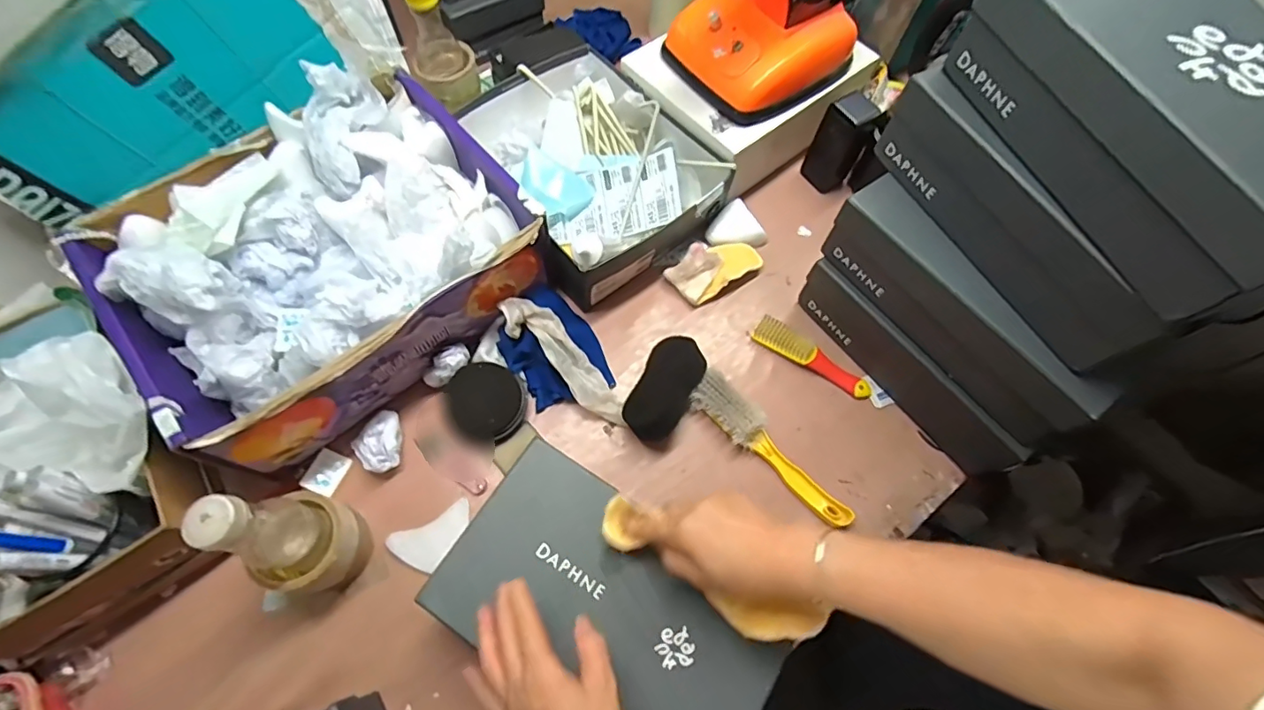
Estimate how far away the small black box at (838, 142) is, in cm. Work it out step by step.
Edges: (870, 100), (807, 181)
Physical size parallel to the image plane ≈ 14.3 cm
Size in the image = √((870 − 807)² + (181 − 100)²) = 103 px
Focal length ≈ 540 px
Depth = focal length × physical size / size in the image = 540 × 14.3 / 103 = 75.0 cm
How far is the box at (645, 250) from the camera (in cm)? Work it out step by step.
Edges: (515, 68), (650, 268)
Physical size parallel to the image plane ≈ 32.7 cm
Size in the image = √((650 − 515)² + (268 − 68)²) = 241 px
Depth = focal length × physical size / size in the image = 540 × 32.7 / 241 = 73.3 cm
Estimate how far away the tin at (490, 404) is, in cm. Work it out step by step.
Edges: (444, 403), (526, 403)
Physical size parallel to the image plane ≈ 9.4 cm
Size in the image = 526 − 444 = 82 px
Depth = focal length × physical size / size in the image = 540 × 9.4 / 82 = 61.9 cm
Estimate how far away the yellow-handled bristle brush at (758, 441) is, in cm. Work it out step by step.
Edges: (699, 384), (846, 526)
Physical size parallel to the image plane ≈ 23.6 cm
Size in the image = √((846 − 699)² + (526 − 384)²) = 204 px
Depth = focal length × physical size / size in the image = 540 × 23.6 / 204 = 62.5 cm
